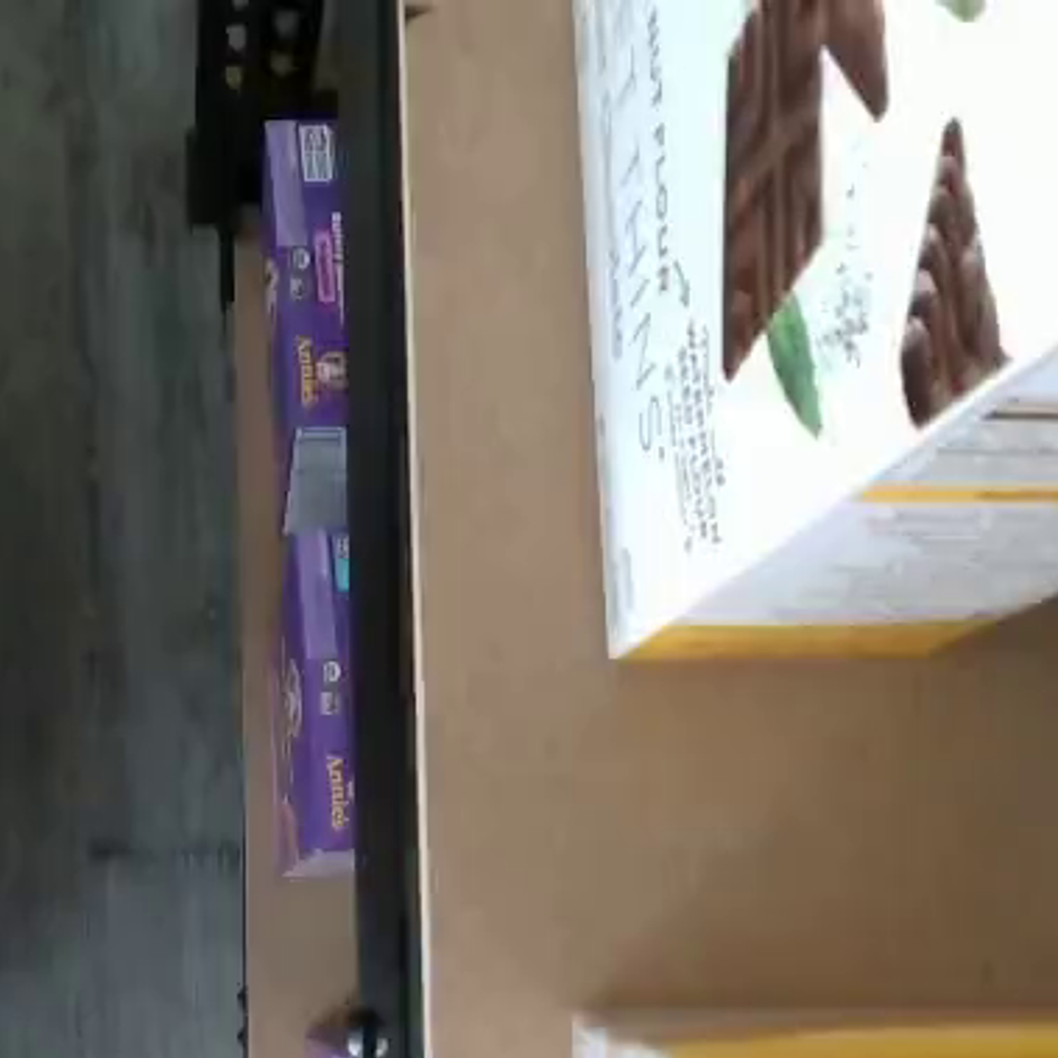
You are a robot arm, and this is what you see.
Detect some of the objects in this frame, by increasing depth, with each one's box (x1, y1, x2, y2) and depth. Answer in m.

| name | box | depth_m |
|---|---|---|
| purple box | [276, 530, 357, 877] | 0.703 |
| purple box | [262, 120, 349, 533] | 0.729 |

